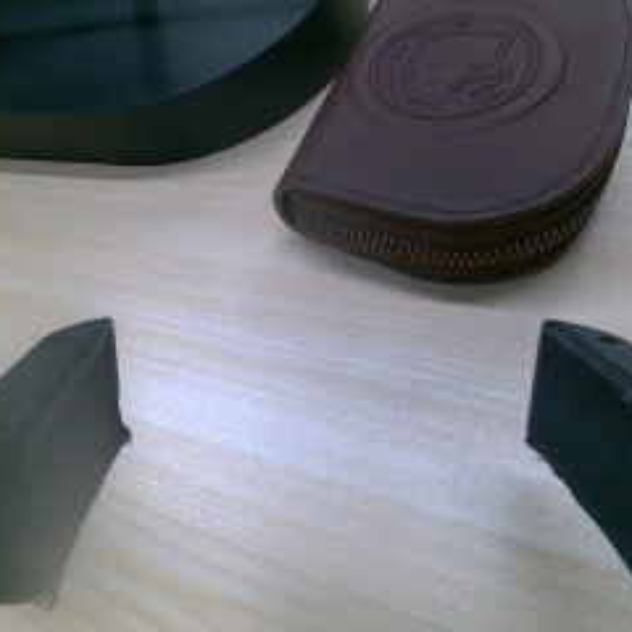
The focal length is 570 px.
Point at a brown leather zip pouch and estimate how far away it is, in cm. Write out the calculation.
Position in the image: (454, 161)
Endpoints: (304, 140), (620, 140)
Apparent span = 620 - 304 = 316 px
True span: about 8.3 cm
Depth = focal length * true span / apparent span = 570 * 8.3 / 316 = 15.0 cm
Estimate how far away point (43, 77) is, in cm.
28.6
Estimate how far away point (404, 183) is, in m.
0.151
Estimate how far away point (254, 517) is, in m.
0.144
